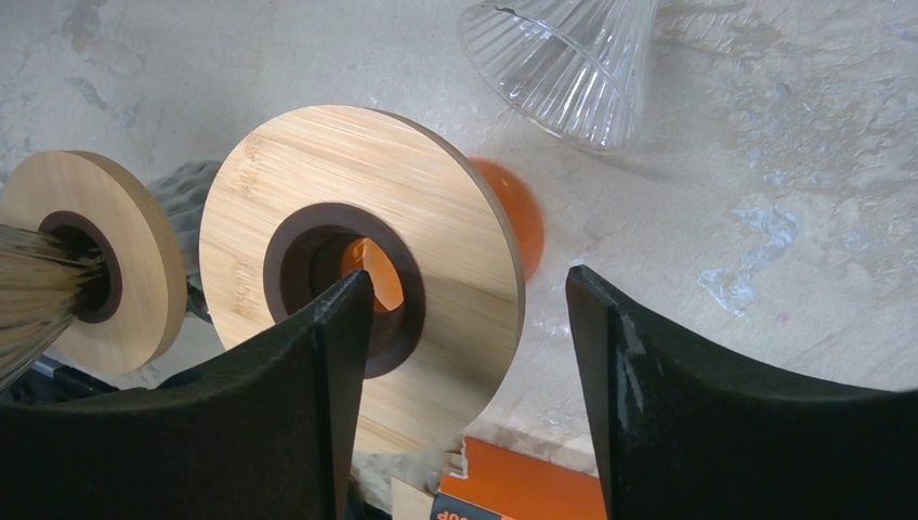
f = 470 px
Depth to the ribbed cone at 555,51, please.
about 0.249 m

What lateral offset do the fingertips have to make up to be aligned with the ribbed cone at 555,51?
right by 0.049 m

